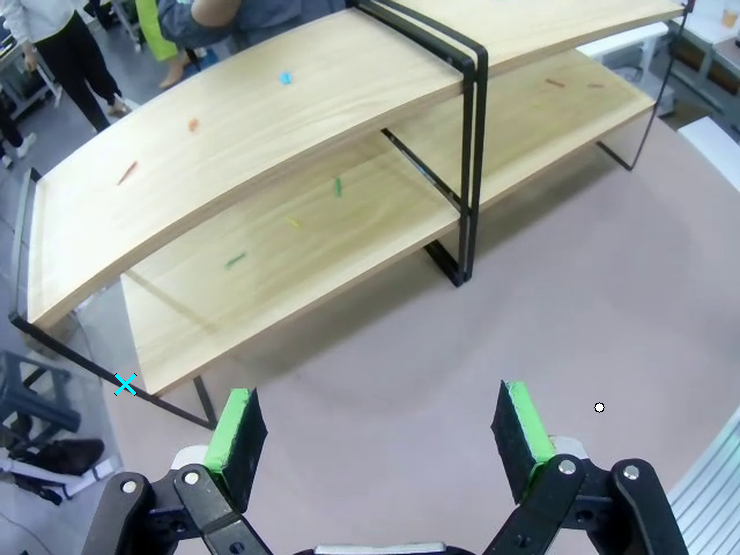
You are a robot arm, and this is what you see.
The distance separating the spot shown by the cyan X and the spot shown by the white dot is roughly 55.5cm.
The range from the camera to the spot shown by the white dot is 47.6cm.
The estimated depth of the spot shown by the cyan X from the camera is 35.2cm.
